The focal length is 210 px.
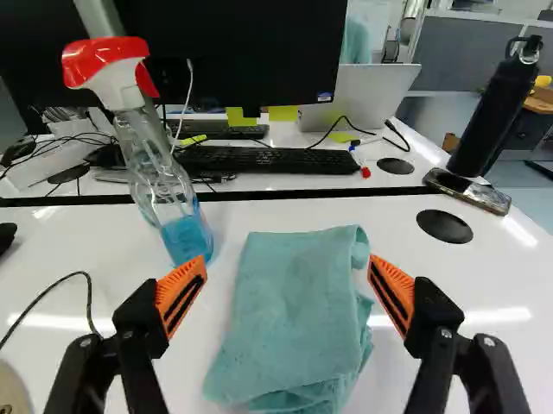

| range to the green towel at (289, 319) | 20.8 cm |
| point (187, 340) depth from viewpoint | 23.1 cm |
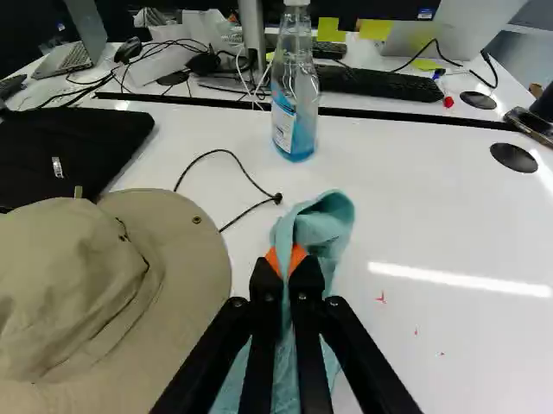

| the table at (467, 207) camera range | 33.3 cm |
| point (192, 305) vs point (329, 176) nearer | point (192, 305) |
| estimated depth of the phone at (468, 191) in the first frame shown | 43.7 cm |
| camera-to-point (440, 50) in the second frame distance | 64.0 cm |
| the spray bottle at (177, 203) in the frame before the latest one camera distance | 24.3 cm |
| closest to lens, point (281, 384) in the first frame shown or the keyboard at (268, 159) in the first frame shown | point (281, 384) in the first frame shown |
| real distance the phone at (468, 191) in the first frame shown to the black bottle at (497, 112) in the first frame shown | 16.5 cm |
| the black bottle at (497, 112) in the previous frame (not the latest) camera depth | 40.6 cm |
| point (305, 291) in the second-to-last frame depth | 22.8 cm |
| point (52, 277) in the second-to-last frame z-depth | 28.8 cm |
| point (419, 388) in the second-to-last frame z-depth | 8.1 cm |
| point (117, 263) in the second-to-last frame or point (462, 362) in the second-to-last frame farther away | point (117, 263) in the second-to-last frame |
